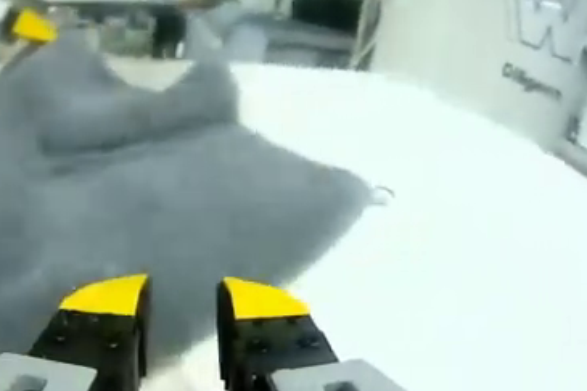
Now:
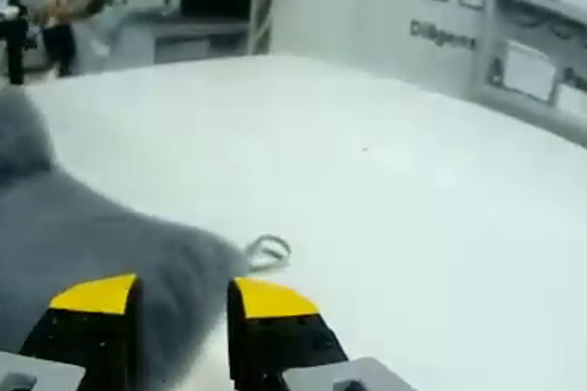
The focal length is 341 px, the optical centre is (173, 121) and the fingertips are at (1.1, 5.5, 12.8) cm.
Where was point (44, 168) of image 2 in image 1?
[229, 124]
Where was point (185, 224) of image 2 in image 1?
[346, 170]
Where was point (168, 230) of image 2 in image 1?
[333, 174]
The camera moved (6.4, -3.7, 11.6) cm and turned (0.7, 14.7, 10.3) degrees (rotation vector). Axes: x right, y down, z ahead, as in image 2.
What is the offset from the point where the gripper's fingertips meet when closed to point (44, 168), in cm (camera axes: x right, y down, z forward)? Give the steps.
In image 1: (229, 124)
Lens distortion: too large to triangulate
Depth ~ 24.8 cm
Right of the camera ~ -10.0 cm
Down from the camera ~ 3.6 cm
Offset = (right, down, depth) - fingertips = (-10.0, 3.6, 24.8) - (1.1, 5.5, 12.8) = (-11.1, -1.9, 12.0) cm
Between the fingers? no
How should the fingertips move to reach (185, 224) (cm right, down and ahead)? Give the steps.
In image 1: (346, 170)
Lens distortion: large, but it has little effect on this depth
Without the rotation = (346, 170) rotated by (-0.7, -14.7, -10.3) degrees = (253, 148)
Disparity in y = 148 - 224 = -76 px
Pixels from centre = 148 - 121 = 27 px
Depth = (focal length * move down - pixels from centre * move ahead) / disparity = (341 * (-3.7) - 27 * 11.6) / (-76) = (-1261.7 - 313.2) / (-76) = -1574.9 / (-76) = 20.7 cm
Right of the camera ~ 0.8 cm
Down from the camera ~ 6.4 cm
Offset = (right, down, depth) - fingertips = (0.8, 6.4, 20.7) - (1.1, 5.5, 12.8) = (-0.3, 0.9, 7.9) cm
Between the fingers? no
